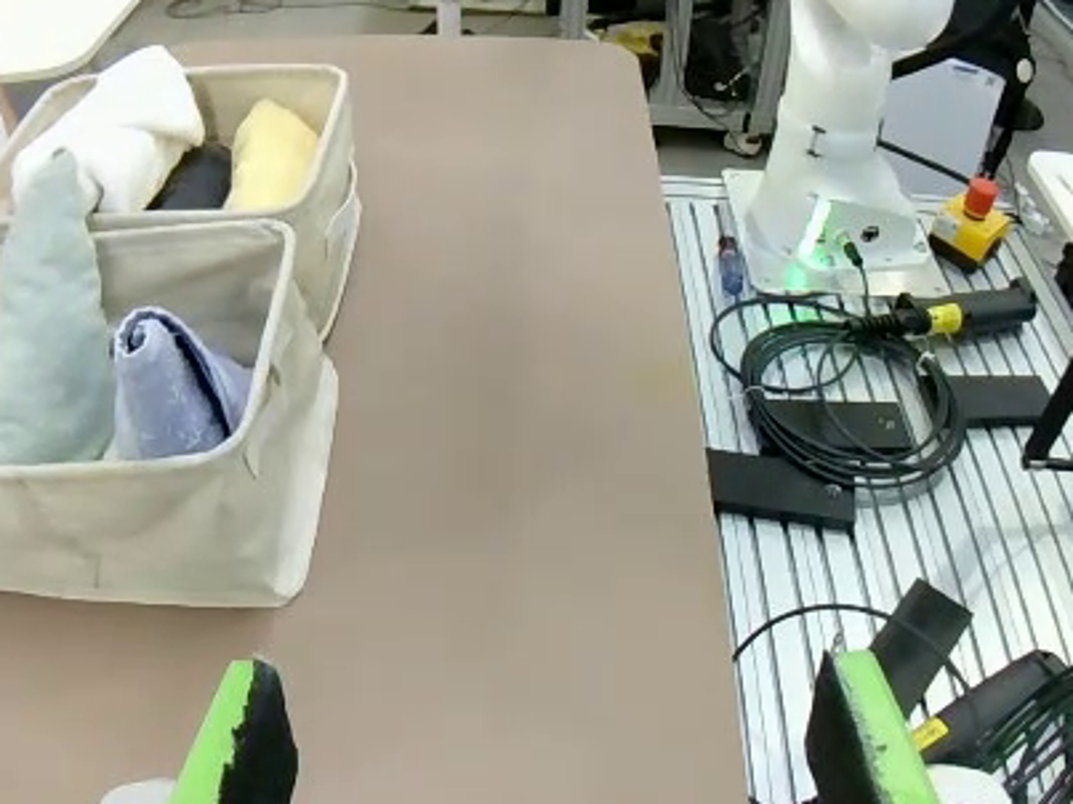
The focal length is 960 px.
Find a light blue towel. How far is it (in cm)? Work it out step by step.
Position in the image: (185, 392)
Opposite edges: (179, 319), (184, 452)
Size in pixels = √((184 − 179)² + (452 − 319)²) = 133 px
True size ≈ 7.0 cm
Depth = focal length × true size ÷ size in pixels = 960 × 7.0 ÷ 133 = 50.5 cm
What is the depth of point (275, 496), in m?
0.567
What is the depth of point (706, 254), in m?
1.071
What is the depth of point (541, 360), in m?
0.731
